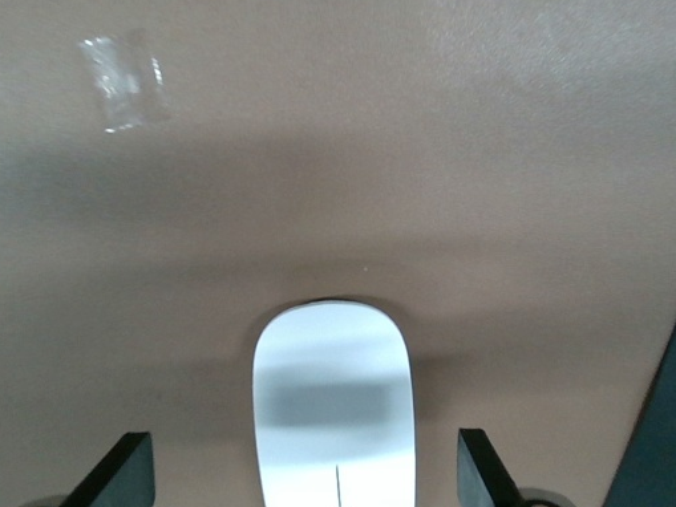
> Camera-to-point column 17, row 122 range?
~176 mm
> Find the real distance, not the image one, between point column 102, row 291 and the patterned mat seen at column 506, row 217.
I don't see a patterned mat.
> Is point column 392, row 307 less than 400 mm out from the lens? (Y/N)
Y
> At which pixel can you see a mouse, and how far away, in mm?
column 334, row 426, 192 mm
